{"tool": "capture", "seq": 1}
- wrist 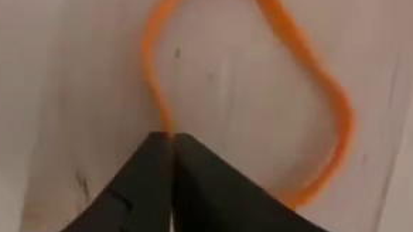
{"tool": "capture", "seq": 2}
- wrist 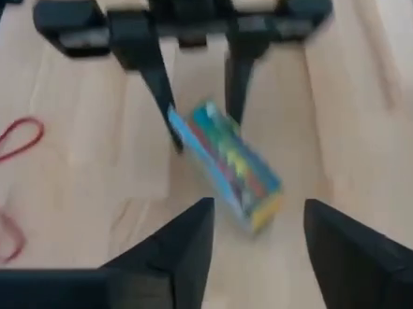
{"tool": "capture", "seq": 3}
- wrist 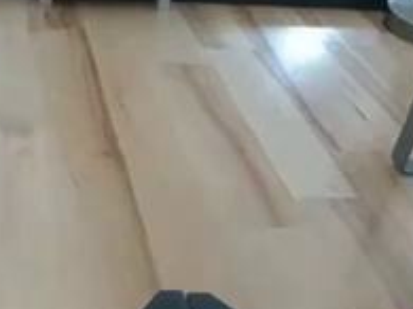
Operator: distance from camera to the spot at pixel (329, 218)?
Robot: Roughly 39.4 centimetres
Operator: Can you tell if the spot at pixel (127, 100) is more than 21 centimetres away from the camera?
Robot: Yes
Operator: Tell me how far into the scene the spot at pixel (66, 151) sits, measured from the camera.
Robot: Roughly 40.9 centimetres
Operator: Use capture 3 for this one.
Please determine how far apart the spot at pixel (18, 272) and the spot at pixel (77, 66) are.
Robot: Roughly 22.9 centimetres
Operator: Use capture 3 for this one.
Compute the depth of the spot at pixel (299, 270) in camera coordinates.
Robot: Roughly 35.2 centimetres
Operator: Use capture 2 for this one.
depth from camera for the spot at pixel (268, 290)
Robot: Roughly 22.7 centimetres
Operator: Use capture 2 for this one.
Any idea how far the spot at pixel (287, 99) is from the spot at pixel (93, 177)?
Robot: Roughly 19.3 centimetres
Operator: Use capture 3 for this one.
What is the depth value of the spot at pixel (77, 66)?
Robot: Roughly 50.9 centimetres
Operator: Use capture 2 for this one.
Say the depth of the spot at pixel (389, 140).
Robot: Roughly 26.7 centimetres
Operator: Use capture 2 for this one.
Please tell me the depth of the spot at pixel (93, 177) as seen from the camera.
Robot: Roughly 27.7 centimetres
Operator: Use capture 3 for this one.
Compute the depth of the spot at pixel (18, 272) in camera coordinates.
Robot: Roughly 31.4 centimetres
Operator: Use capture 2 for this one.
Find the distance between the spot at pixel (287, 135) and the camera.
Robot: Roughly 27.8 centimetres
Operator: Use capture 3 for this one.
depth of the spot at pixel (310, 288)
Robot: Roughly 34.1 centimetres
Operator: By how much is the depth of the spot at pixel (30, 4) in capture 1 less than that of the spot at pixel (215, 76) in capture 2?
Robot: 21.5 centimetres
